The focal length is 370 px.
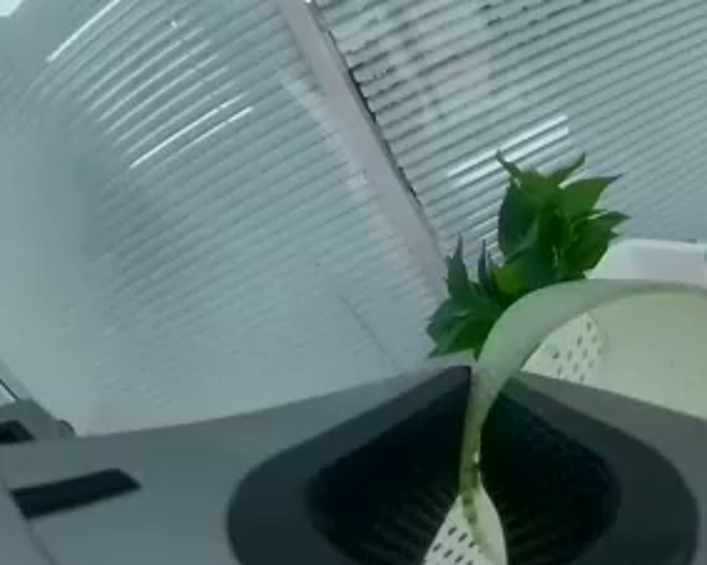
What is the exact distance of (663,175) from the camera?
0.481 m

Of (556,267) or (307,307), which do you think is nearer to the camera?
(556,267)

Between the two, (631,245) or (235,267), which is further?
(235,267)

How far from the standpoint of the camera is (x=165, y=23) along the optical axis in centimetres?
45.3

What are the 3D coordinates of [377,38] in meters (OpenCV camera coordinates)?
(0.013, -0.314, 0.433)

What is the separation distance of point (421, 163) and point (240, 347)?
1.557 ft

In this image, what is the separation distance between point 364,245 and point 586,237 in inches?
13.89

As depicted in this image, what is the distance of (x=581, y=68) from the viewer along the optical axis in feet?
1.360

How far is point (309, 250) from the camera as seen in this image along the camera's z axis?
0.617m

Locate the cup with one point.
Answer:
[688, 349]

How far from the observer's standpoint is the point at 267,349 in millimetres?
738

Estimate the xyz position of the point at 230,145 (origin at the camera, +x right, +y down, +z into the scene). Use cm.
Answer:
(-18.4, -18.7, 53.7)

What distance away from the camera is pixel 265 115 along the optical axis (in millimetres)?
509

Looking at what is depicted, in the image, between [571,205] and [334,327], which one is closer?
[571,205]

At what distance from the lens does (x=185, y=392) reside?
0.825 metres

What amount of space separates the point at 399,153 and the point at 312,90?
0.487ft

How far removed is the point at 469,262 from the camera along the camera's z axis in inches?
23.22

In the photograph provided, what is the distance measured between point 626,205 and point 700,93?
0.252 m
